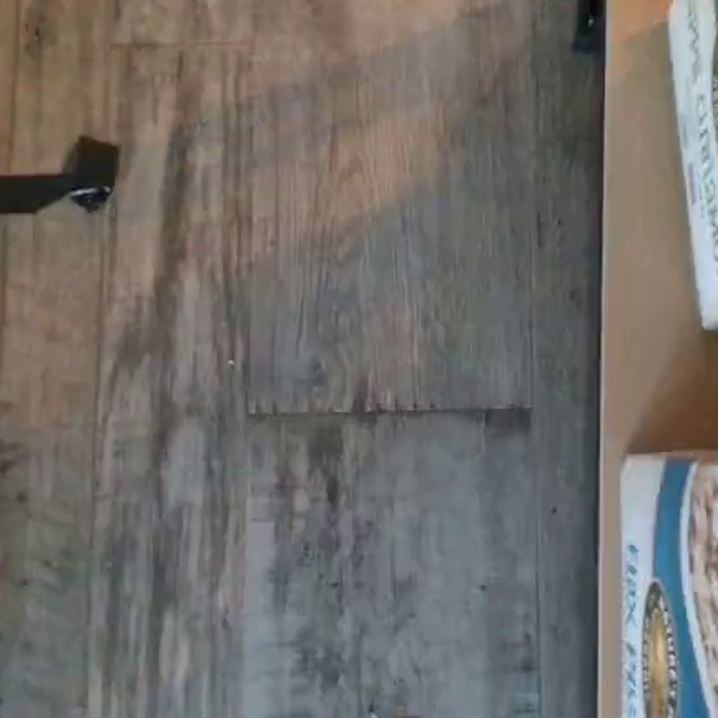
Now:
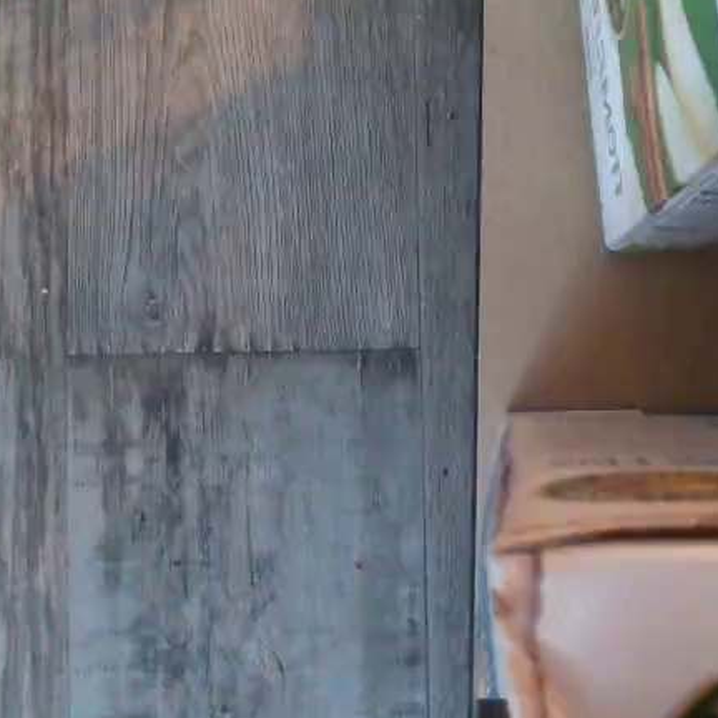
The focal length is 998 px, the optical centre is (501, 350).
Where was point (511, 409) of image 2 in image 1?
[627, 450]
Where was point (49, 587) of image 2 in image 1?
[226, 606]
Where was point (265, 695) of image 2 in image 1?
[404, 697]
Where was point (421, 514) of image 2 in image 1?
[534, 545]
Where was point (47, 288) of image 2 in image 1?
[233, 359]
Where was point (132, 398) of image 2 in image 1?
[299, 448]
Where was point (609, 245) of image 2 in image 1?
[705, 325]
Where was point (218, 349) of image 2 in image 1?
[369, 409]
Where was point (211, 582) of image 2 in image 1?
[362, 601]
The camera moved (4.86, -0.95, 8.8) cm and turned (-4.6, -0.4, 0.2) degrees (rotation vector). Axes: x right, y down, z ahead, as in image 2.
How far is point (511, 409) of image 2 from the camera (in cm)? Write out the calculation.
In image 1: (627, 450)
Lens distortion: small
With the camera's turn undone = (627, 450) rotated by (4.6, 0.4, -0.2) degrees = (634, 369)
Parallax in x = 634 − 511 = 123 px
Pixels from centre = 634 − 501 = 133 px
Depth = (focal length × move right − pixels from centre × move ahead) ÷ parallax = (998 × 4.86 − 133 × 8.8) ÷ 123 = (4850.28 − 1170.4) ÷ 123 = 3679.88 ÷ 123 = 29.9 cm
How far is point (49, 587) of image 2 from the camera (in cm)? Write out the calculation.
In image 1: (226, 606)
Lens distortion: small
With the camera's turn undone = (226, 606) rotated by (4.6, 0.4, -0.2) degrees = (239, 523)
Parallax in x = 239 − 49 = 190 px
Pixels from centre = 239 − 501 = -262 px
Depth = (focal length × move right − pixels from centre × move ahead) ÷ parallax = (998 × 4.86 − (-262) × 8.8) ÷ 190 = (4850.28 − (-2305.6)) ÷ 190 = 7155.88 ÷ 190 = 37.7 cm
